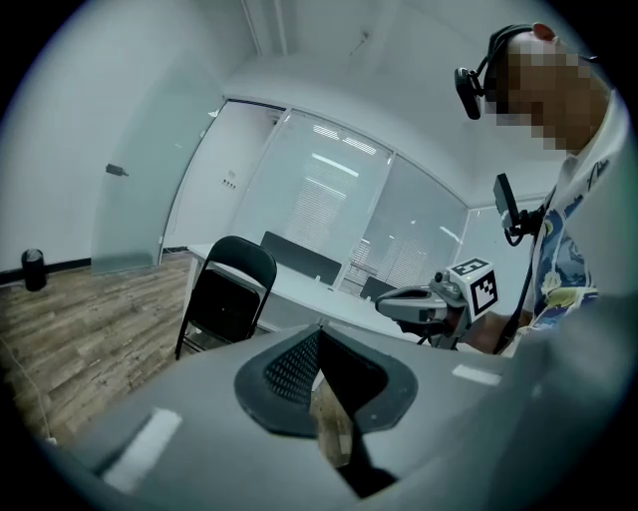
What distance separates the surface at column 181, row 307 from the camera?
The camera is 1.12 m from the surface at column 181, row 307.
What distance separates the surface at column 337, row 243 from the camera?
The camera is 1.42 m from the surface at column 337, row 243.
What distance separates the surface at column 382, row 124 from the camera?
The camera is 1.33 m from the surface at column 382, row 124.
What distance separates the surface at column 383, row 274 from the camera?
The camera is 1.48 m from the surface at column 383, row 274.
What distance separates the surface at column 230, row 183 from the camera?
The camera is 2.63 m from the surface at column 230, row 183.
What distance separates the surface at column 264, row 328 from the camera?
The camera is 1.48 m from the surface at column 264, row 328.
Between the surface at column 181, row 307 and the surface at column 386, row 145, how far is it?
Around 2.67 m, point to point.
